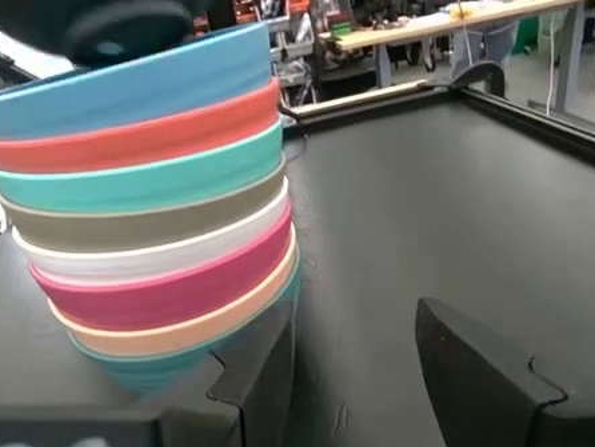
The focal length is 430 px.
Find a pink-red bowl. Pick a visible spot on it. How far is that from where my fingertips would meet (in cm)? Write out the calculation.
Where the fingertips would meet: at (355, 315), depth ~ 10.9 cm
Pink-red bowl: at (140, 306), depth ~ 19.7 cm
Forward = object depth - fingertip depth = 19.7 - 10.9 = 8.8 cm
Right of the fingertips ~ -9.1 cm
Down from the fingertips ~ 1.1 cm
Straight-line distance = sqrt(forward**2 + right**2 + down**2) = sqrt(8.8**2 + (-9.1)**2 + 1.1**2) = 12.7 cm
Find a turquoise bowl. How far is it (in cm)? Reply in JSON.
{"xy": [143, 374], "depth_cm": 22.1}
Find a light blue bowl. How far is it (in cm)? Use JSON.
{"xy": [184, 79], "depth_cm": 16.2}
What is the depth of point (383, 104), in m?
0.637
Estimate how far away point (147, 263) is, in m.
0.189
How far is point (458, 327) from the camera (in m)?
0.084
